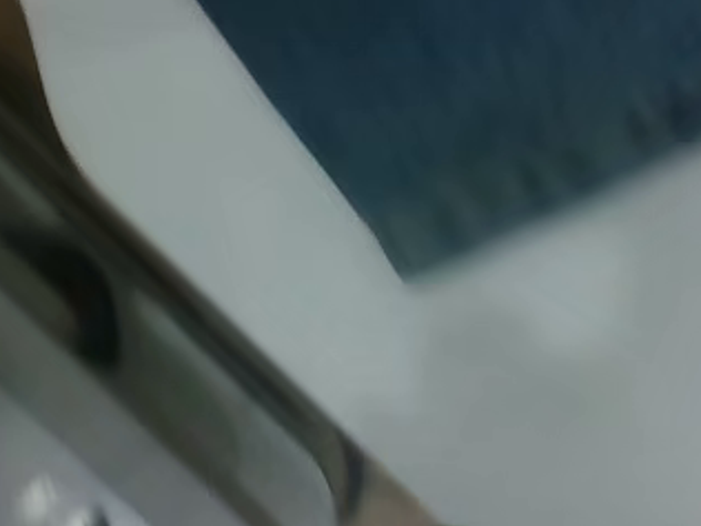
Q: How long would a straight line from the surface at (123, 18) to the surface at (451, 342) be (inches)?
A: 5 in
Q: Depth-wise, which is further back, the surface at (94, 460) or the surface at (517, 509)?
A: The surface at (94, 460)
Q: Would you say the surface at (451, 342) lies more than 8 in from where the camera is? Reply YES or NO.
A: YES
Q: The surface at (176, 469) or the surface at (123, 18): which one is farther away from the camera?
A: The surface at (176, 469)
Q: Estimate how far from the lens the surface at (196, 61) is. (in inches)
A: 13 in
